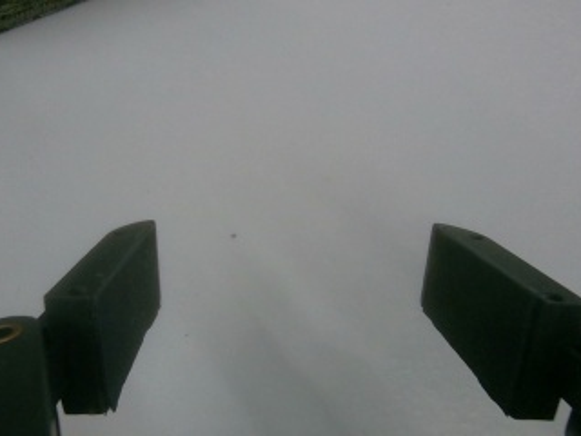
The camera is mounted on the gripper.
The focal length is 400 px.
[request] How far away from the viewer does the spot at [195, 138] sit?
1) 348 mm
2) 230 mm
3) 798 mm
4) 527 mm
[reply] 2
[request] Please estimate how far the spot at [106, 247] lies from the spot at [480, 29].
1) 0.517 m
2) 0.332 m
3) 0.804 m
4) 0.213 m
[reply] 2
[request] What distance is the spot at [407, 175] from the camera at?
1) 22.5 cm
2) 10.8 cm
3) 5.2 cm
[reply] 1
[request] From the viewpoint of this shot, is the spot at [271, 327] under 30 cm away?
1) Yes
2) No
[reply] 1
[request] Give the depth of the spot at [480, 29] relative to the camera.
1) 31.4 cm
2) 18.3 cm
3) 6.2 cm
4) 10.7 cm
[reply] 1
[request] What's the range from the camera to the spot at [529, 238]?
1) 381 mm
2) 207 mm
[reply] 2
